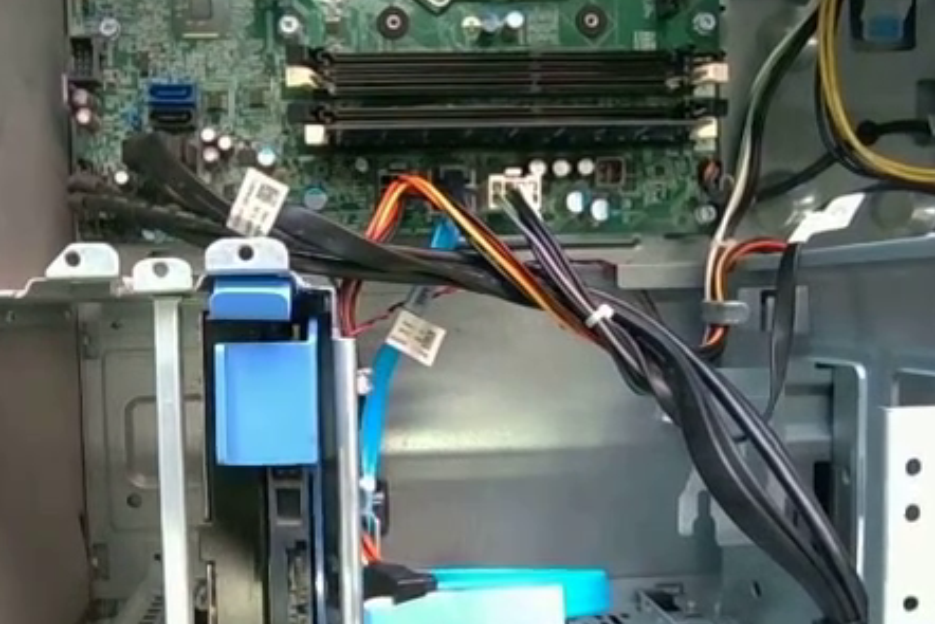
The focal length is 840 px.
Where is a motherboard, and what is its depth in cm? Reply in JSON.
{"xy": [483, 15], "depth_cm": 31.3}
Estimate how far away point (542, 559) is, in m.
0.34
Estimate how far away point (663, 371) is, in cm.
26.4
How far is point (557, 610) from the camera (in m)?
0.15
